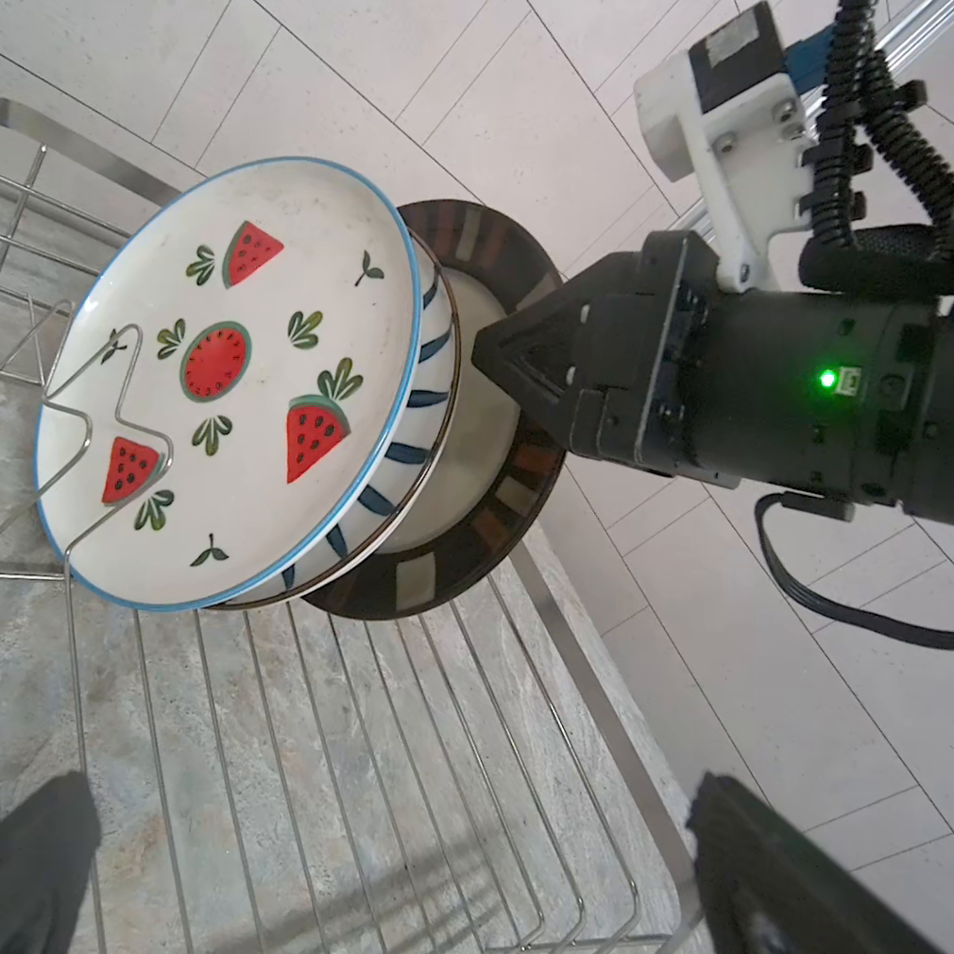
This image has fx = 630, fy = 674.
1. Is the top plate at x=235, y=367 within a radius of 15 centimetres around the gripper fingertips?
no
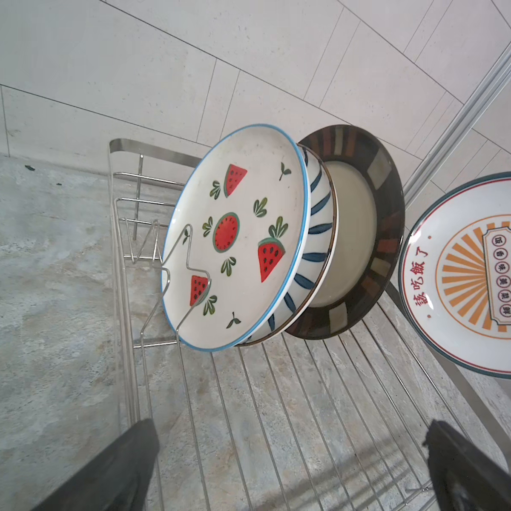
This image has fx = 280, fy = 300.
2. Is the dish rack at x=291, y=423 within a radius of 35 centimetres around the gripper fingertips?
yes
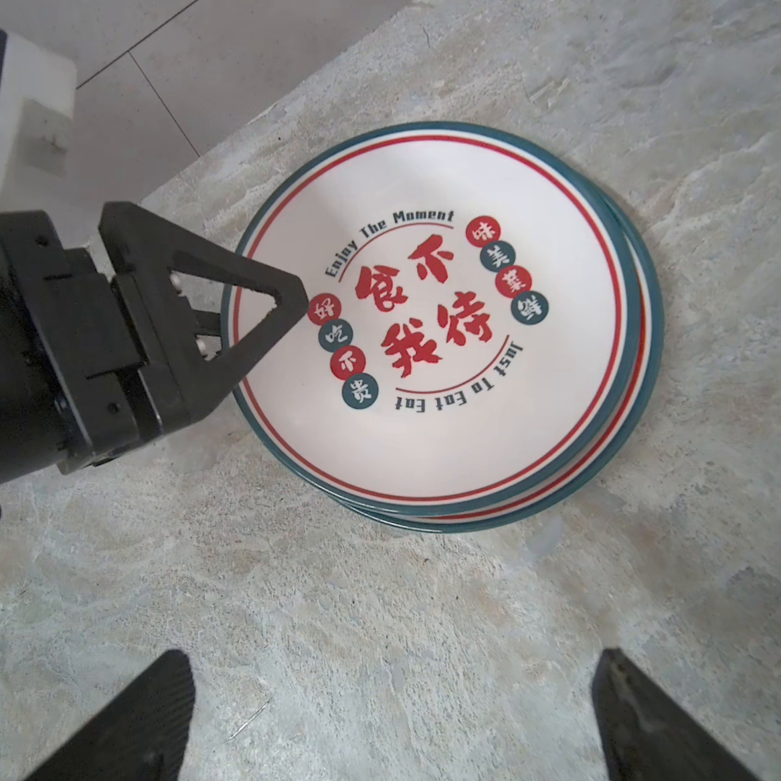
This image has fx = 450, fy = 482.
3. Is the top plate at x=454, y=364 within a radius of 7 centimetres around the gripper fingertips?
no
